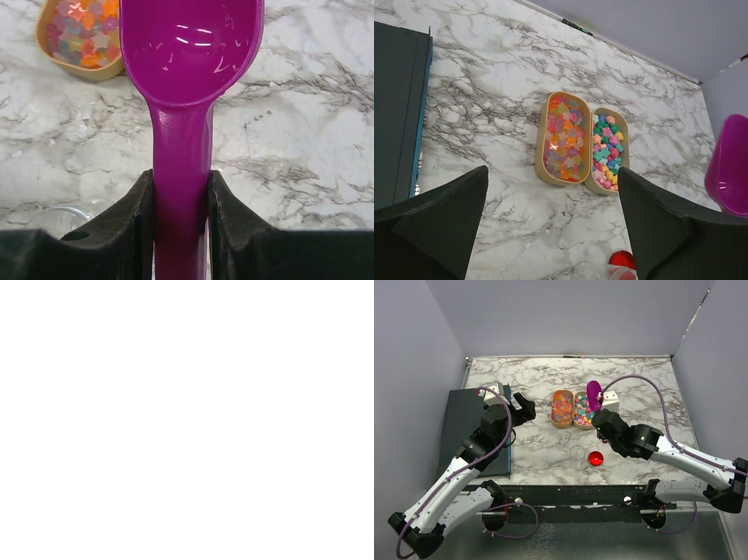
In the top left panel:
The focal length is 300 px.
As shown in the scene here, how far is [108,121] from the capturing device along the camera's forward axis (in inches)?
14.34

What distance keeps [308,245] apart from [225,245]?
0.119ft

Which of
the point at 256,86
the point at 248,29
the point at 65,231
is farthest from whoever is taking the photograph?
the point at 256,86

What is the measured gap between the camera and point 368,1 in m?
0.40

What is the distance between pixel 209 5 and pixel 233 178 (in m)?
0.27

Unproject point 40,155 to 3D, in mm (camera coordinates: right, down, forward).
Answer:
(-173, 19, 356)

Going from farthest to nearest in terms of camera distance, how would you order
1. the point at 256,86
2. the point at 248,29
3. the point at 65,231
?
1. the point at 256,86
2. the point at 65,231
3. the point at 248,29

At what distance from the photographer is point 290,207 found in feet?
1.18

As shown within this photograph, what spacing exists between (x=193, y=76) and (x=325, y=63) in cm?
32.6

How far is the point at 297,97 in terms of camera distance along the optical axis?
376mm

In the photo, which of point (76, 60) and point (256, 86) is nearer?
point (76, 60)

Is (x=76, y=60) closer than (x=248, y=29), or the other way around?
(x=248, y=29)

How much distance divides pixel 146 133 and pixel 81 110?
0.272ft

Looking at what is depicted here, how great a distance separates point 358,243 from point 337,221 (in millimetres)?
375

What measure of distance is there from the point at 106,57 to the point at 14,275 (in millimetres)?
344

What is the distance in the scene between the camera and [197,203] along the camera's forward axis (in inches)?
5.11

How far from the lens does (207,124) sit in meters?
0.13

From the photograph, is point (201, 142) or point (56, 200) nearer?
point (201, 142)

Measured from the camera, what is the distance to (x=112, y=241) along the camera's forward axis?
6.6 cm

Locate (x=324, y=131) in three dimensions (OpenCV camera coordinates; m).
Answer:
(0.175, -0.011, 0.372)

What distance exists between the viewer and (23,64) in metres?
0.37

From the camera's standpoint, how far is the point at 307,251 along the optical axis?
0.03 meters

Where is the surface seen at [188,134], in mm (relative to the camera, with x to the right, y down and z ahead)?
(1, -2, 124)
